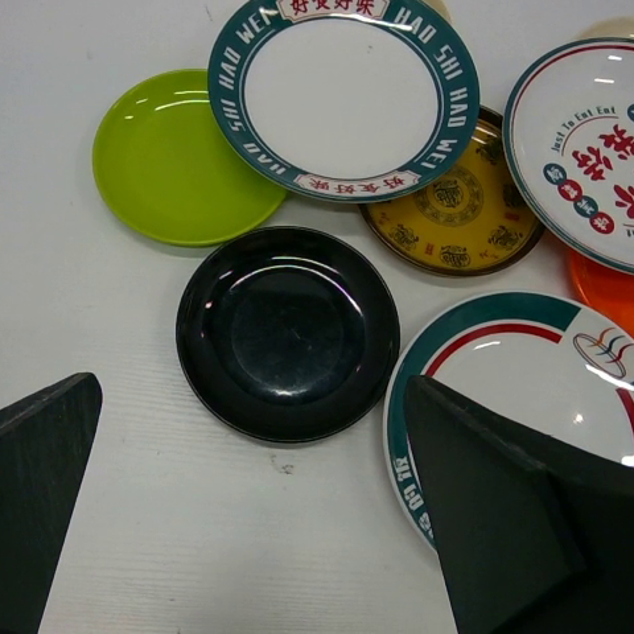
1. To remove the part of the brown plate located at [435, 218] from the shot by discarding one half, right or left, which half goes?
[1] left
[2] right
2
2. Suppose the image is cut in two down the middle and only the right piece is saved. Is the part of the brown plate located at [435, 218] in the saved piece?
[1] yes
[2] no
1
